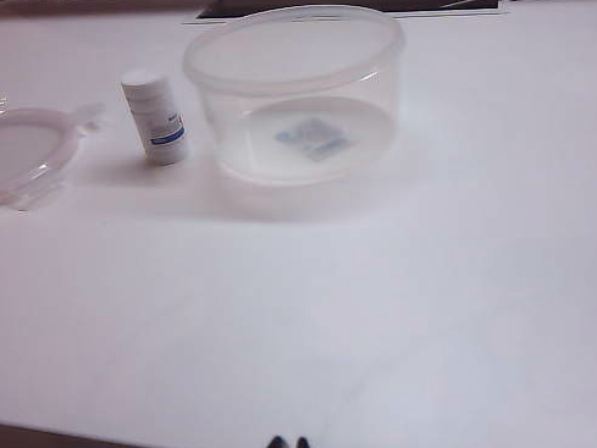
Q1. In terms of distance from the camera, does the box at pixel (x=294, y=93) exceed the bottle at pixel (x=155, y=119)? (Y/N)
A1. N

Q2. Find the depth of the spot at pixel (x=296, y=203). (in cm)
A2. 35.0cm or so.

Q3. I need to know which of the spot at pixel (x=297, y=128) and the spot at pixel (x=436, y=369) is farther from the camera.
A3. The spot at pixel (x=297, y=128) lies farther out.

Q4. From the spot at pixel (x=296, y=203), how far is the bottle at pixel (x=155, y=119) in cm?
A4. Looks like 11.7cm.

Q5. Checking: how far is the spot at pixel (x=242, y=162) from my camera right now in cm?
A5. It's roughly 37.9cm from the lens.

